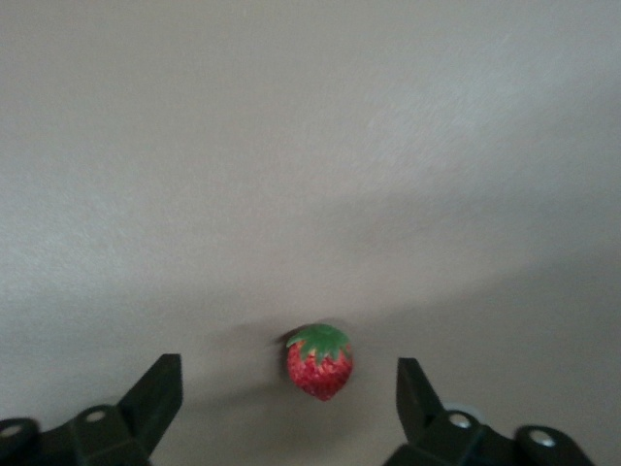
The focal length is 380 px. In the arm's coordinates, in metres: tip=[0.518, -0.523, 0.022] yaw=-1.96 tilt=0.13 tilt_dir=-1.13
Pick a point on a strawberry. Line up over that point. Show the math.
Strawberry: pixel (320, 361)
Spot straight below the gripper: (289, 378)
Error right in the image ≈ 0.013 m
Error up in the image ≈ 0.008 m
Image right, in the arm's axes = (cos(yaw), sin(yaw)) = (cos(-1.96), sin(-1.96)) = (-0.379, -0.925)
Image up, in the arm's axes = (-sin(yaw), cos(yaw)) = (0.925, -0.379)
Move = error right × image right + error up × image up = 0.013 × (-0.379, -0.925) + 0.008 × (0.925, -0.379) = (0.002, -0.015) m
Goal = tip + move = (0.518, -0.523) + (0.002, -0.015) = (0.520, -0.538) m
Length of the move = √(0.002² + (-0.015)²) = 0.015 m
Lined up to begin with (within 0.02 m)? 0.015 < 0.02, so yes
